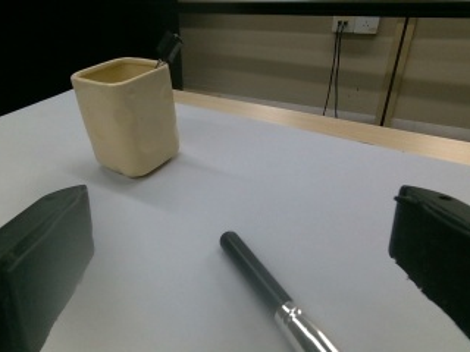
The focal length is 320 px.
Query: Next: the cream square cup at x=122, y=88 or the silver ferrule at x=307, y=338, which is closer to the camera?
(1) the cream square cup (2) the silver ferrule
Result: 2
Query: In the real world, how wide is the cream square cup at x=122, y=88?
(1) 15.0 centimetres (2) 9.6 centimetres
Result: 2
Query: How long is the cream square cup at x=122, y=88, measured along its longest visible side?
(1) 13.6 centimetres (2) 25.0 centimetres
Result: 1
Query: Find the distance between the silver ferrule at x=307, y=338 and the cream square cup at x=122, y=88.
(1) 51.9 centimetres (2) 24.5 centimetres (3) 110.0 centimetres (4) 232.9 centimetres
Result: 2
